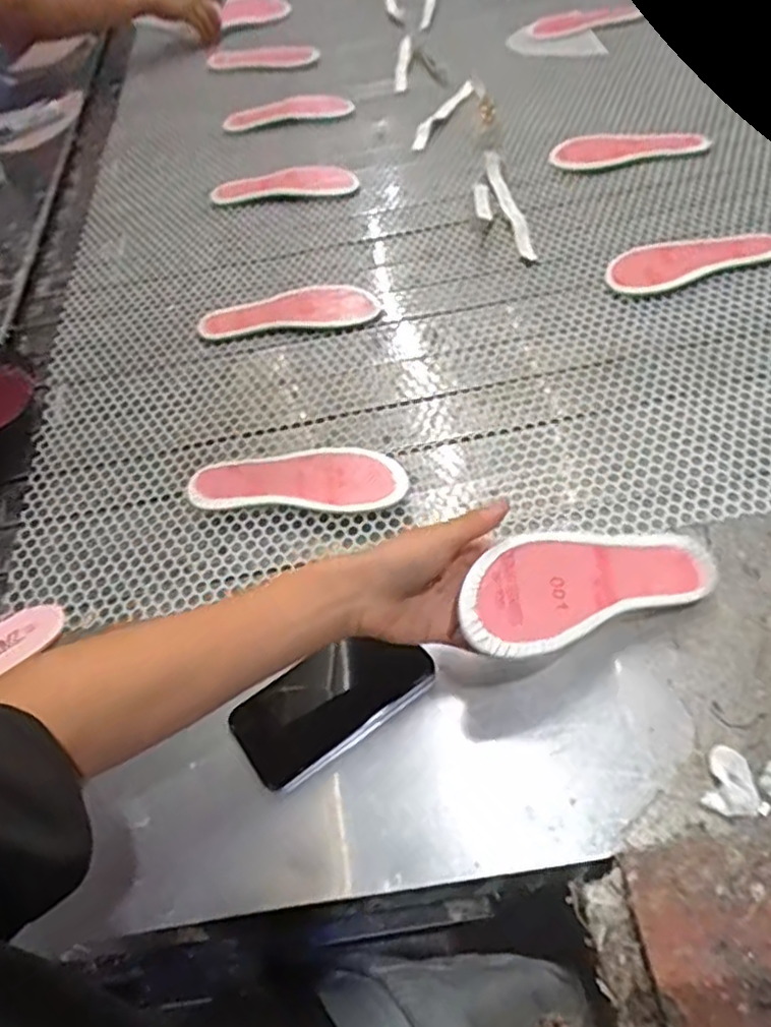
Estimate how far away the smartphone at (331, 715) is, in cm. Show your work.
Opposite edges: (252, 769), (424, 649)
Physical size across the line of sight ≈ 16.5 cm
Size in pixels = √((424 - 252)² + (769 - 649)²) = 210 px
Focal length ≈ 700 px
Distance from the camera = focal length · physical size / size in pixels = 700 · 16.5 / 210 = 55.0 cm
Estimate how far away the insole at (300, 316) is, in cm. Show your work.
Opposite edges: (198, 323), (380, 304)
Physical size across the line of sight ≈ 23.9 cm
Size in pixels = √((380 - 198)² + (323 - 304)²) = 183 px
Distance from the camera = focal length · physical size / size in pixels = 700 · 23.9 / 183 = 91.4 cm
